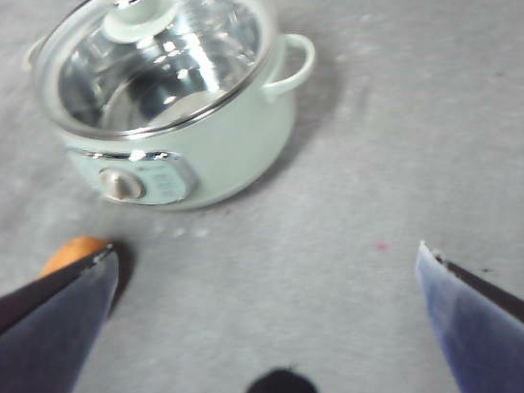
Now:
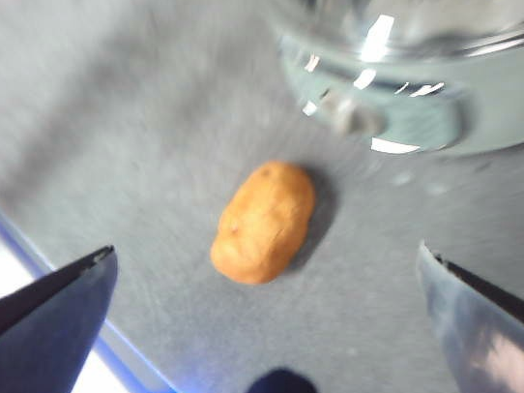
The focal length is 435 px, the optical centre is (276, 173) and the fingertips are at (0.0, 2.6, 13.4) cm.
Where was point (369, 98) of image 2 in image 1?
[126, 167]
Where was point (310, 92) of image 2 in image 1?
[93, 175]
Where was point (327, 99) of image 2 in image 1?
[101, 175]
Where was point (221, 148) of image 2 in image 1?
[37, 244]
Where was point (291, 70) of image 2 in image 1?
[76, 161]
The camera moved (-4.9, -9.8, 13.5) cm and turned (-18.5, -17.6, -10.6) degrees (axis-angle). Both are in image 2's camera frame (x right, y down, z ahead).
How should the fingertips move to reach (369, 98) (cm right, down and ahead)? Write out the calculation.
In image 1: (126, 167)
Lens distortion: small
Corrected for the turn = (126, 167) rotated by (18.5, 17.6, 10.6) degrees = (277, 9)
Shift in x = 277 − 369 = -92 px
Pixels from centre = 277 − 276 = 1 px
Depth = (focal length × move right − pixels from centre × move ahead) ÷ shift = (435 × (-4.9) − 1 × 13.5) ÷ (-92) = (-2131.5 − 13.5) ÷ (-92) = -2145 ÷ (-92) = 23.3 cm
Right of the camera = (x − centre x) × depth ÷ focal length = (369 − 276) × 23.3 ÷ 435 = 5.0 cm
Down from the camera = (y − centre y) × depth ÷ focal length = (98 − 173) × 23.3 ÷ 435 = -4.0 cm
From the fingertips = (right, down, depth) − fingertips = (5.0, -4.0, 23.3) − (0.0, 2.6, 13.4) = (5.0, -6.6, 9.9) cm
Between the fingers? no
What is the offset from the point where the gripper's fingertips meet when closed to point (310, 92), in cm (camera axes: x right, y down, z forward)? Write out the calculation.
In image 1: (93, 175)
Lens distortion: small
Corrected for the turn = (93, 175) rotated by (18.5, 17.6, 10.6) degrees = (246, 13)
Shift in y = 13 − 92 = -79 px
Pixels from centre = 13 − 173 = -160 px
Depth = (focal length × move down − pixels from centre × move ahead) ÷ shift = (435 × (-9.8) − (-160) × 13.5) ÷ (-79) = (-4263 − (-2160)) ÷ (-79) = -2103 ÷ (-79) = 26.6 cm
Right of the camera = (x − centre x) × depth ÷ focal length = (310 − 276) × 26.6 ÷ 435 = 2.1 cm
Down from the camera = (y − centre y) × depth ÷ focal length = (92 − 173) × 26.6 ÷ 435 = -5.0 cm
From the fingertips = (right, down, depth) − fingertips = (2.1, -5.0, 26.6) − (0.0, 2.6, 13.4) = (2.1, -7.6, 13.2) cm
Between the fingers? no
